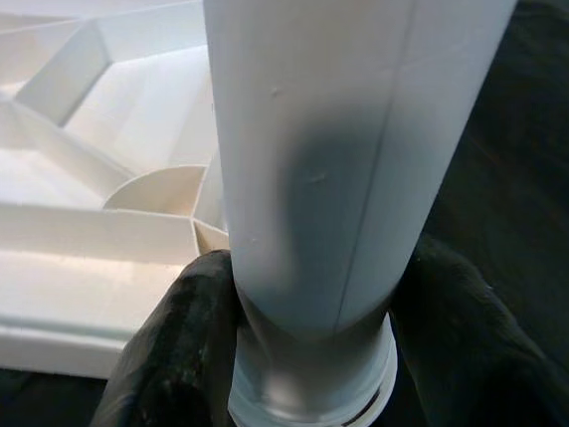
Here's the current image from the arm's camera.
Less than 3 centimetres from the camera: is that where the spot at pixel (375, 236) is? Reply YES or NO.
NO
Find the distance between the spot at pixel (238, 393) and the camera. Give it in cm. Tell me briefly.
About 9.3 centimetres.
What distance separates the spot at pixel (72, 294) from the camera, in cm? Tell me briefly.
That's 14.4 centimetres.
